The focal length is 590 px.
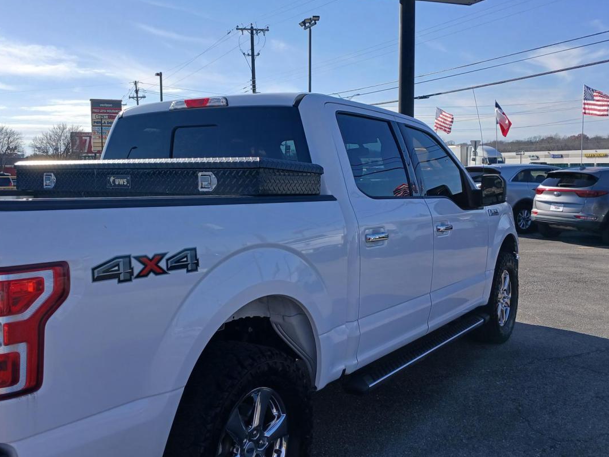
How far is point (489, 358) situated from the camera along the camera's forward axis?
5378 millimetres

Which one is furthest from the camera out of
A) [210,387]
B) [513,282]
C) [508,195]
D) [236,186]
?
[508,195]

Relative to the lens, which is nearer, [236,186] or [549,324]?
[236,186]

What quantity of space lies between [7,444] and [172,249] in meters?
0.78

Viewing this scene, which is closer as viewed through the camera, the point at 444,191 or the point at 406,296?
the point at 406,296

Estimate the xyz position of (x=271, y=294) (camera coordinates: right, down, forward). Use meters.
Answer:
(-0.15, 0.29, 2.62)

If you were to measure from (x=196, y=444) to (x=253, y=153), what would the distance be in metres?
1.93

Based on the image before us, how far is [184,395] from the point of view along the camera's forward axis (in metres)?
2.32

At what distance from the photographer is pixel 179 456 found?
7.29 ft

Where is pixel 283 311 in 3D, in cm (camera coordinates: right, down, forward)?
(-11, 41, 292)

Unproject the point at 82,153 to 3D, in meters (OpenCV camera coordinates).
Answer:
(-23.82, -8.09, 62.14)

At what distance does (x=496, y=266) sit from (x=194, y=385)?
386cm

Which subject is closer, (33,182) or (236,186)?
(236,186)

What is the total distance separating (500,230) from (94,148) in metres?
63.6

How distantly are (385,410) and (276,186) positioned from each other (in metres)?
2.15

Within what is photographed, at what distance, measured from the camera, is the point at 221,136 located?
3.80 meters

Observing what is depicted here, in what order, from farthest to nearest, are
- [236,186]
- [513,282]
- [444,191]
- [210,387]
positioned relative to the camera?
[513,282], [444,191], [236,186], [210,387]

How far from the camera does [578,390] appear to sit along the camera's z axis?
4659 millimetres

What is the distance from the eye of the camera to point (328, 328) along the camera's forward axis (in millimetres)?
3086

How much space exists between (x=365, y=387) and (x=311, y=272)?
2.82ft

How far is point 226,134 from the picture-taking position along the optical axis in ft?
12.4

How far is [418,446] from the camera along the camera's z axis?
12.1 ft

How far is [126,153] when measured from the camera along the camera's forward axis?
4.25 meters
